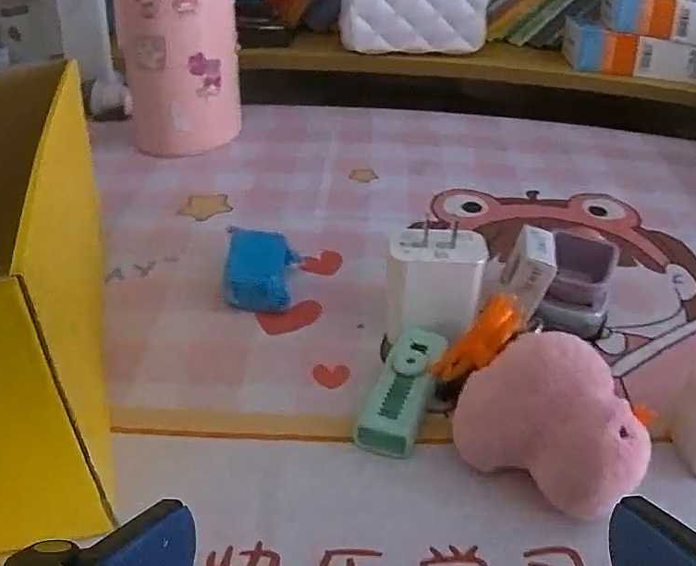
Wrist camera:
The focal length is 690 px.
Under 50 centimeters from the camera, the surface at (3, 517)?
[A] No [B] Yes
B
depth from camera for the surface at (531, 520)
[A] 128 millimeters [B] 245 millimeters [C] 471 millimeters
B
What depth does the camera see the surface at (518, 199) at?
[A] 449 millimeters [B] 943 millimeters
A
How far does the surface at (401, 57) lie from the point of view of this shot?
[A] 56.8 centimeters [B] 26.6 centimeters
A
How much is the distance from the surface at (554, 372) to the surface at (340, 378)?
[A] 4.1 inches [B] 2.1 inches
A
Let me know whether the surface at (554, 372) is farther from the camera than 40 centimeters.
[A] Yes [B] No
B
